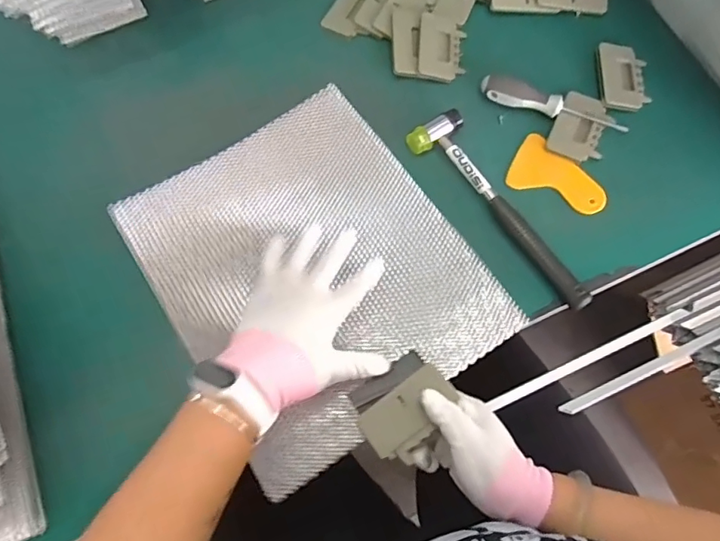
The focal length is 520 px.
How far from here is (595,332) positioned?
1.146 meters

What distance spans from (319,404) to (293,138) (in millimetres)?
278

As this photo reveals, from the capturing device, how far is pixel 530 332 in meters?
1.223

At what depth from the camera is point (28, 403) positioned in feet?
1.746

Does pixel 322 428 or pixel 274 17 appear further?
pixel 274 17

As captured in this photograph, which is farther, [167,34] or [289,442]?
[167,34]

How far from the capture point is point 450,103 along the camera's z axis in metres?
0.576

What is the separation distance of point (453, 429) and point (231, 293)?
24.2cm

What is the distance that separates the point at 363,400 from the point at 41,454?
13.64 inches

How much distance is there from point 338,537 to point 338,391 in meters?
0.161

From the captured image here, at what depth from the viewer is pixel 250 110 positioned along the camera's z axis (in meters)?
0.617

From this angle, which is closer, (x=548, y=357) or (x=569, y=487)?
(x=569, y=487)

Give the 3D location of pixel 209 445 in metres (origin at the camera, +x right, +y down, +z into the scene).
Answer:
(-0.103, 0.120, 0.357)

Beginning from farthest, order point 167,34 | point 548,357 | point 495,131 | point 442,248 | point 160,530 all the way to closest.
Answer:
1. point 548,357
2. point 167,34
3. point 495,131
4. point 442,248
5. point 160,530

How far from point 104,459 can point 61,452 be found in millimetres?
49

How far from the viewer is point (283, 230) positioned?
494mm

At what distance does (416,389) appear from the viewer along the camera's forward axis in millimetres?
457

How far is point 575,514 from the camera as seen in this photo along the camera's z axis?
40.6 centimetres

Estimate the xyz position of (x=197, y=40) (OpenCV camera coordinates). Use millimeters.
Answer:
(-195, -276, 623)

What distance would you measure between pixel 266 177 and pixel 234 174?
0.111 ft

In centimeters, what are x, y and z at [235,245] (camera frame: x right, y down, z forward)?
(-12.5, -2.5, 52.1)

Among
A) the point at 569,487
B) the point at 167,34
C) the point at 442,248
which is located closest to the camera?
the point at 569,487

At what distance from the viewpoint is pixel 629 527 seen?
1.318 feet
